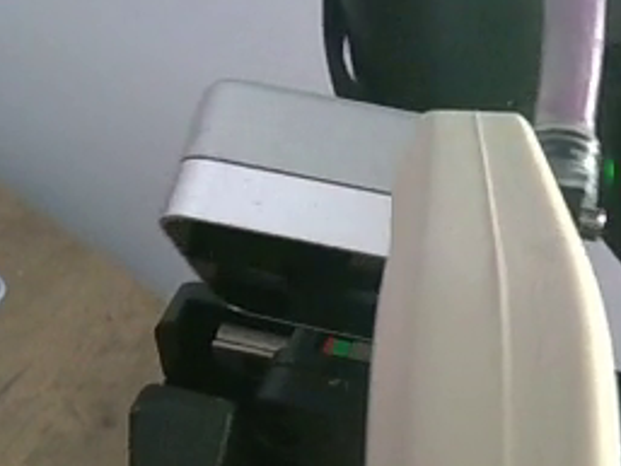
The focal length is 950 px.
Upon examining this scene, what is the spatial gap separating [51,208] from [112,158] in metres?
0.064

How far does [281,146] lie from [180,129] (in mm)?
615

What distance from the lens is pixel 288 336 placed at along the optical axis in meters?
0.195

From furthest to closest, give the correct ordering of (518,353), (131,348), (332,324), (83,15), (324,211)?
1. (83,15)
2. (131,348)
3. (332,324)
4. (324,211)
5. (518,353)

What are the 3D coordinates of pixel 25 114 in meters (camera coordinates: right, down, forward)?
(-0.207, -0.085, 0.752)

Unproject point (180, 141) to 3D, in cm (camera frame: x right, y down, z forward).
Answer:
(-9.5, -6.7, 74.4)

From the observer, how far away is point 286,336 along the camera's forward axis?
195 mm

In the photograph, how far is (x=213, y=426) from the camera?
0.174 metres

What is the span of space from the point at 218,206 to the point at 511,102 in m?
0.108

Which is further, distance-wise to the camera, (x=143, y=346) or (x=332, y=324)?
(x=143, y=346)

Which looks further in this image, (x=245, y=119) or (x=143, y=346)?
(x=143, y=346)

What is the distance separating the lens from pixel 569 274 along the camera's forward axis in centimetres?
6.1

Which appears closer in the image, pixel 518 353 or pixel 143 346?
pixel 518 353

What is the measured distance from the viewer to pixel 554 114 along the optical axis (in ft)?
0.483

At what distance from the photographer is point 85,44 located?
0.732m

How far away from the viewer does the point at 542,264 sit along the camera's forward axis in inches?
2.43

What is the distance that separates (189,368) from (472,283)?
0.146 meters

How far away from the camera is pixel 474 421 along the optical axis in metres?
0.055

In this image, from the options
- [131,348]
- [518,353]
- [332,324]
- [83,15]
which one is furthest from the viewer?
[83,15]

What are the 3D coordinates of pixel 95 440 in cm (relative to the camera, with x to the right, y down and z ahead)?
(-12.1, 11.9, 55.4)

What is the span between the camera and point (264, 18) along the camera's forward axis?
710 millimetres

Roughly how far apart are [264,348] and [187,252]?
1.95 inches

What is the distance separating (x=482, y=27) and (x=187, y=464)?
0.111 metres
